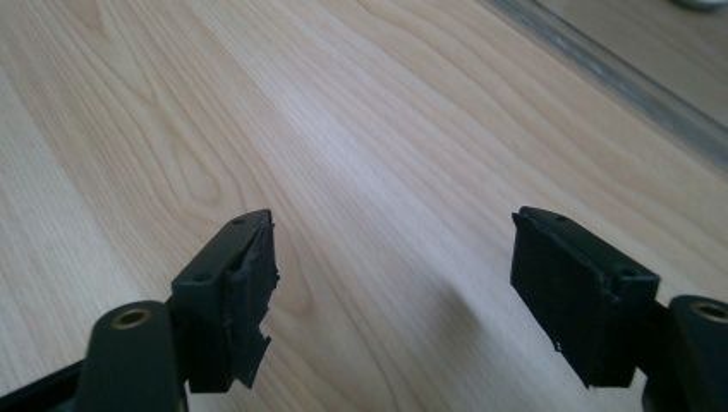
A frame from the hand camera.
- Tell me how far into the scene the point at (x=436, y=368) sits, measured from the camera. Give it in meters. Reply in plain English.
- Somewhere near 0.111 m.
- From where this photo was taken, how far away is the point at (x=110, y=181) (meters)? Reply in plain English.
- That's 0.131 m.
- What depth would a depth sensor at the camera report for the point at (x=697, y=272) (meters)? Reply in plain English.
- I'd say 0.131 m.
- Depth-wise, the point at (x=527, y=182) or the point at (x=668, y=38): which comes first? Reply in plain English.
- The point at (x=527, y=182) is closest.
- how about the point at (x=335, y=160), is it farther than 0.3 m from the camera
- No.
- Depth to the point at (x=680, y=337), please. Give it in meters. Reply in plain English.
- It's about 0.057 m away.
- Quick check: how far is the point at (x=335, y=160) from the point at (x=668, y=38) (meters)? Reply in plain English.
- That's roughly 0.185 m.
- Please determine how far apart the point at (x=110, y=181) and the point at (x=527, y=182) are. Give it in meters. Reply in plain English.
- Approximately 0.153 m.
